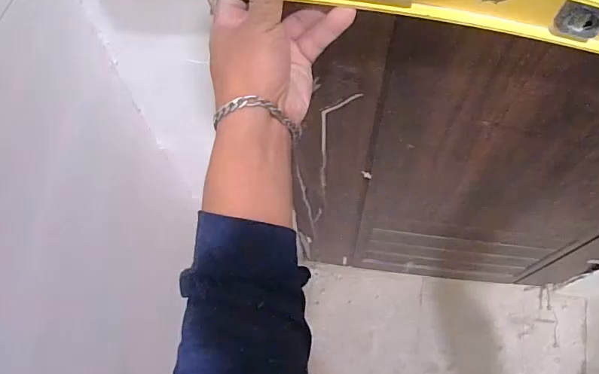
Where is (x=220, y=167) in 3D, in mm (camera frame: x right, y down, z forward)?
(-51, -12, 295)

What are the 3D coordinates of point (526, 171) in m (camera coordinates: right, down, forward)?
(0.294, -0.020, 0.557)

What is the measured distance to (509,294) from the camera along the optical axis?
1202 millimetres

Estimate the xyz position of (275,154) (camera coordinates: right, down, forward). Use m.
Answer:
(-0.016, -0.021, 0.304)

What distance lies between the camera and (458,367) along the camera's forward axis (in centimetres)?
115.1

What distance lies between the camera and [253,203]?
0.961 ft

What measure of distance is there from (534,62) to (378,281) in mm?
963

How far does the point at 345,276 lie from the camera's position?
4.045ft

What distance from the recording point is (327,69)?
43.8cm

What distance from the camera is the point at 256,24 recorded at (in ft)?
0.971

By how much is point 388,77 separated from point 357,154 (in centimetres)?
17.8

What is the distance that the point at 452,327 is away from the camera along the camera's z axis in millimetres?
1203

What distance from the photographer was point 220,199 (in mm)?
293

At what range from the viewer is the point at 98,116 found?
0.496 meters
